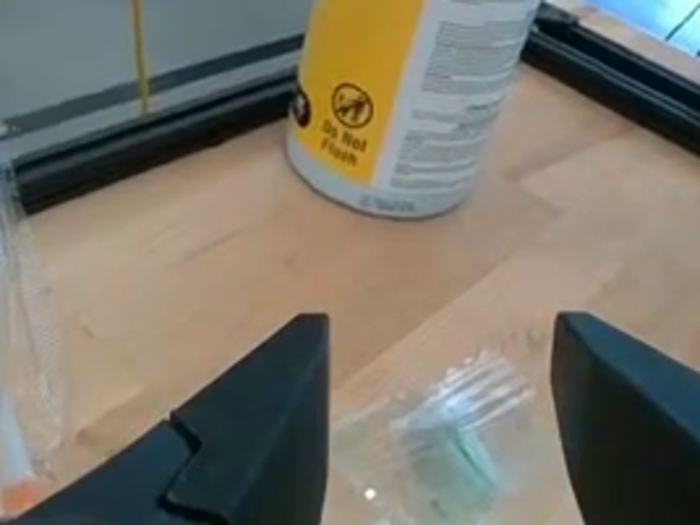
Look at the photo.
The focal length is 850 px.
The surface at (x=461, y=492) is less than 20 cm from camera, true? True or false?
false
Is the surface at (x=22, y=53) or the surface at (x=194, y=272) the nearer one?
the surface at (x=194, y=272)
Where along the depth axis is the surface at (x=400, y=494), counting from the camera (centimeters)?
31.6 cm
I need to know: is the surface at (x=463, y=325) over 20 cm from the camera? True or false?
true
